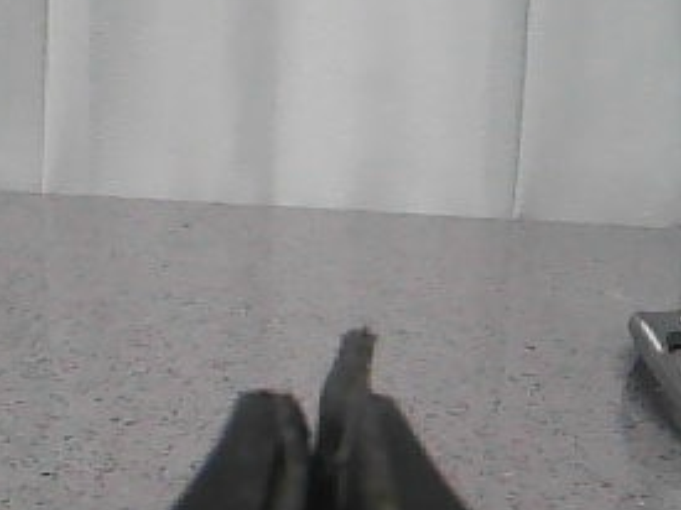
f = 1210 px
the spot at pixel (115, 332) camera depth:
0.553m
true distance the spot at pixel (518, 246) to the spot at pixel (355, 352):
0.602m
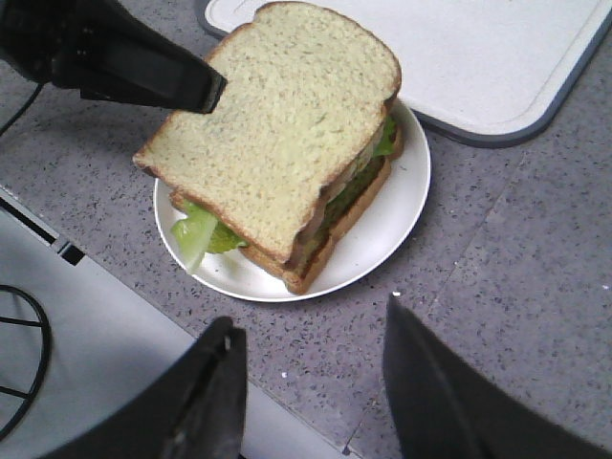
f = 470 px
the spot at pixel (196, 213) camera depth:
0.268m
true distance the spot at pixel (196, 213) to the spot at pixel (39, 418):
1.157m
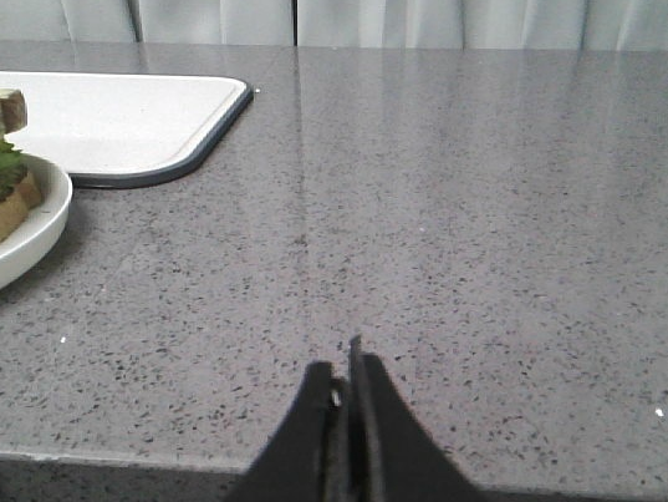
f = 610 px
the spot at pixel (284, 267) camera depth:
0.298m
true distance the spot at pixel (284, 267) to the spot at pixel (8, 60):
0.540m
